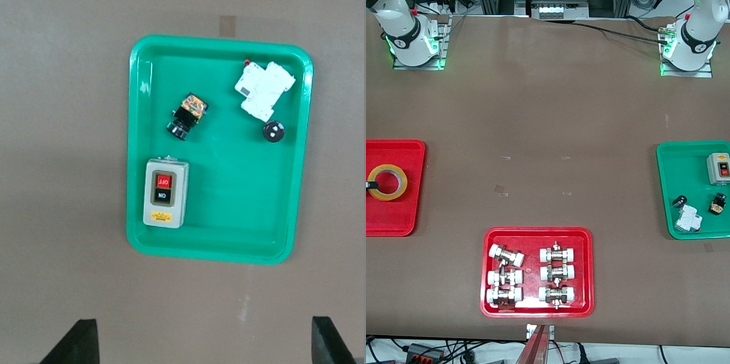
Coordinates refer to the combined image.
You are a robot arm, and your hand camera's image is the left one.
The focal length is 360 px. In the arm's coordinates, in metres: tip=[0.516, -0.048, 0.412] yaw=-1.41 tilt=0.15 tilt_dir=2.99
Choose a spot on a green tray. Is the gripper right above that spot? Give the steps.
Green tray: at (138, 148)
Where the gripper would land: (234, 167)
Gap right in the image ≈ -0.143 m
Gap up in the image ≈ 0.036 m
Image right, in the arm's axes = (cos(yaw), sin(yaw)) = (cos(-1.41), sin(-1.41)) = (0.160, -0.987)
Image up, in the arm's axes = (-sin(yaw), cos(yaw)) = (0.987, 0.160)
Move = gap right · image right + gap up · image up = -0.143 · (0.160, -0.987) + 0.036 · (0.987, 0.160) = (0.013, 0.147) m
New position = tip + move = (0.516, -0.048) + (0.013, 0.147) = (0.529, 0.099) m
Distance to move = √(0.013² + 0.147²) = 0.148 m
Lined up (within 0.02 m)? 0.148 ≥ 0.02, so no
